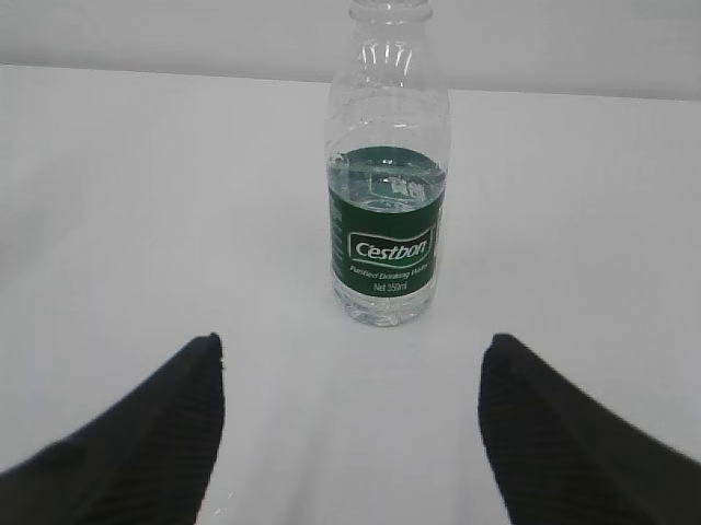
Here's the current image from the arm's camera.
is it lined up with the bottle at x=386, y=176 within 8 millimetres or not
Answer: no
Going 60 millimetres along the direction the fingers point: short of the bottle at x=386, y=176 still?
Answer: yes
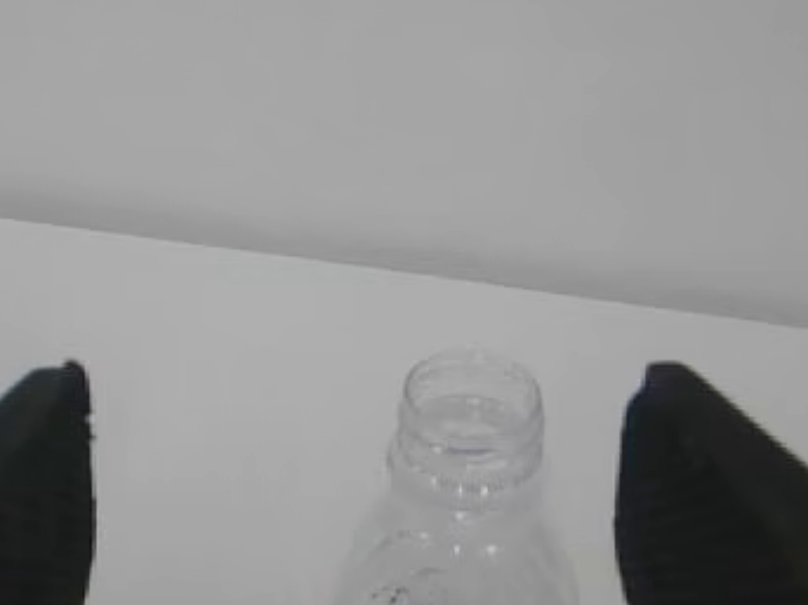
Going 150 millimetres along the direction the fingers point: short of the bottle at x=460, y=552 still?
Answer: no
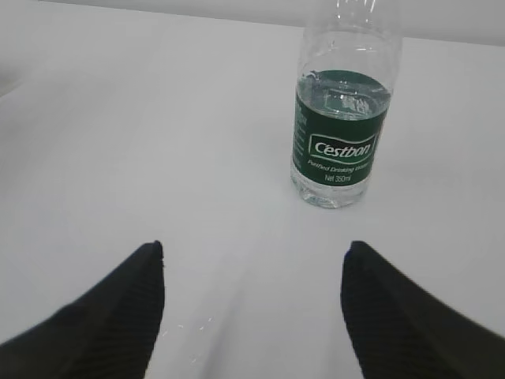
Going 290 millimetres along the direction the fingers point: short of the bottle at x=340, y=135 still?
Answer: no
